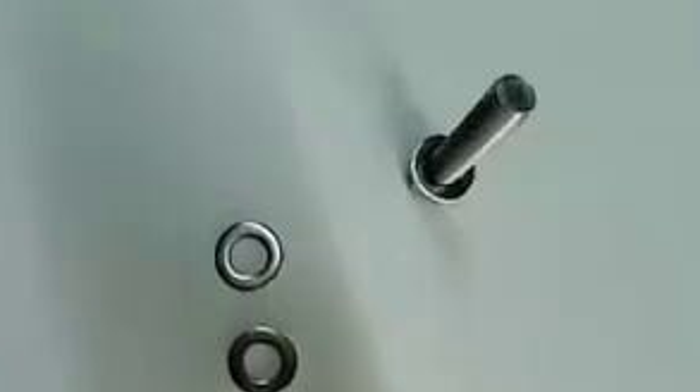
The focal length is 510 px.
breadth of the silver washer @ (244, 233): 1.9 centimeters
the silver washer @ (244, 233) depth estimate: 14.5 centimeters
